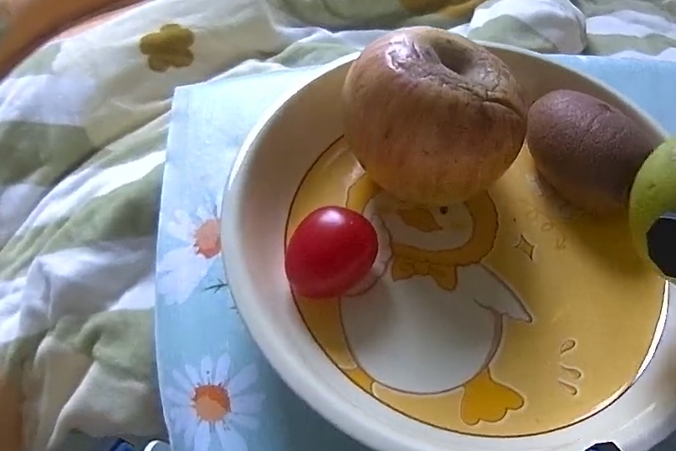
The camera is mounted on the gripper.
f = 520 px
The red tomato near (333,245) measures 32 millimetres across.
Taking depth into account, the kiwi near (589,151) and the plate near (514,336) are 82 millimetres apart.
